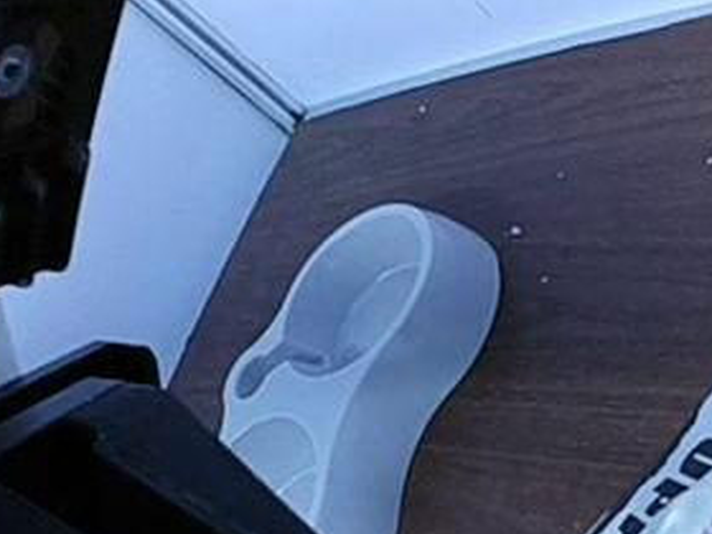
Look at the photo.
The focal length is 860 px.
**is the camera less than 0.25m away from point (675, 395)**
No

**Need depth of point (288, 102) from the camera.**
0.933m

